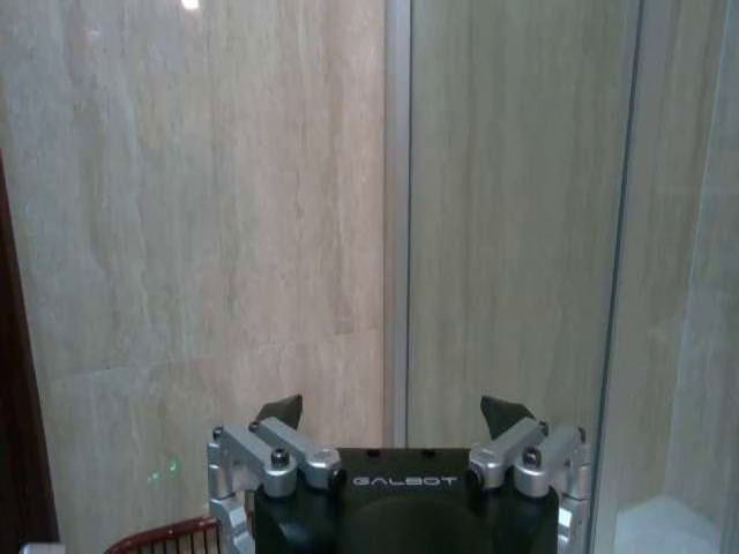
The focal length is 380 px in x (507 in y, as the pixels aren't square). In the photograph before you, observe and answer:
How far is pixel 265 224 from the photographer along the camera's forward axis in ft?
1.842

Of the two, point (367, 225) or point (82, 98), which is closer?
point (82, 98)

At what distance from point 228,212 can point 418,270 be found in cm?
29.0

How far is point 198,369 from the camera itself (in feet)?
1.841

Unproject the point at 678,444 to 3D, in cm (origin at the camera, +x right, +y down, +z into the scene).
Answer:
(21.2, 8.5, 25.8)

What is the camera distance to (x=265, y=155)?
1.792 ft

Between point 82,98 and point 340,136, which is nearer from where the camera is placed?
point 82,98

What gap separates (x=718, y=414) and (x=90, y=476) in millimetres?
703

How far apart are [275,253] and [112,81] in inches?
10.12

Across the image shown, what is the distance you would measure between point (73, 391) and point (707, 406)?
0.679 metres

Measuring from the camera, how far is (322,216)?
58.9 cm

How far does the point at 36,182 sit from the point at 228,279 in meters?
0.236

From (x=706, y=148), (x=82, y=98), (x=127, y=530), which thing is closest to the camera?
(x=706, y=148)

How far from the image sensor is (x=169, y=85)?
492 mm

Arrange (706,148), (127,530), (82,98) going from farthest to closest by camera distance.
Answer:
1. (127,530)
2. (82,98)
3. (706,148)

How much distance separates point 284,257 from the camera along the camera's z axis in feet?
1.900

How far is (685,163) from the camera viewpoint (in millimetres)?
244

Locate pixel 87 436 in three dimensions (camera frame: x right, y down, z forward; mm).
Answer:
(-397, 163, 525)

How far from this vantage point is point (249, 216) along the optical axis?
21.74 inches

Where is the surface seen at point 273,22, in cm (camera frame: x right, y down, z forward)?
(-13.6, -27.0, 52.3)

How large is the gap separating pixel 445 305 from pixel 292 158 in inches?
11.79

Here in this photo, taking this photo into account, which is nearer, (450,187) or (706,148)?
(706,148)

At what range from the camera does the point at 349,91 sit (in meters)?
0.574
